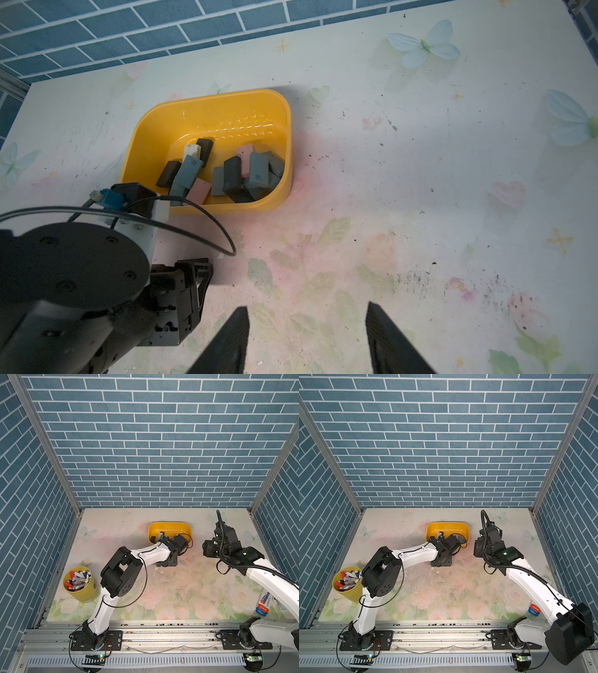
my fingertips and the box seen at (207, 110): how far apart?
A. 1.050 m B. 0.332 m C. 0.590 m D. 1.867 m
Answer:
B. 0.332 m
